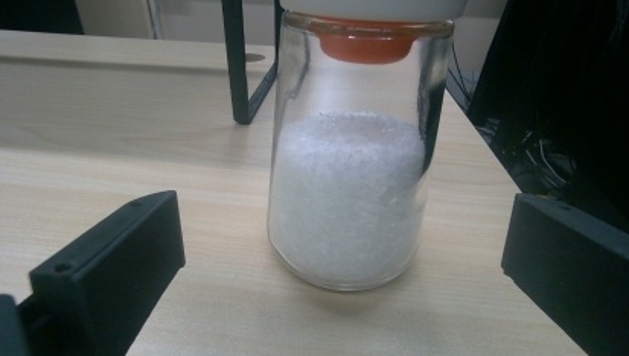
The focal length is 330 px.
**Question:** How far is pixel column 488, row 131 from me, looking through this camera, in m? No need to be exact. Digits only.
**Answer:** 1.30

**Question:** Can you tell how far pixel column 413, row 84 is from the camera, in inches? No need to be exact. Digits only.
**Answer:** 4

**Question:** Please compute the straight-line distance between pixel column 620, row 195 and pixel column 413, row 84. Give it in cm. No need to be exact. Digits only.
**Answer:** 125

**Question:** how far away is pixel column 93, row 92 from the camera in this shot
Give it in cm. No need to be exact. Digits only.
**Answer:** 33

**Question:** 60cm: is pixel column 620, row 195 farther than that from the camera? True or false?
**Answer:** true

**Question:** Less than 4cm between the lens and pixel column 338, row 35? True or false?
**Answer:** false

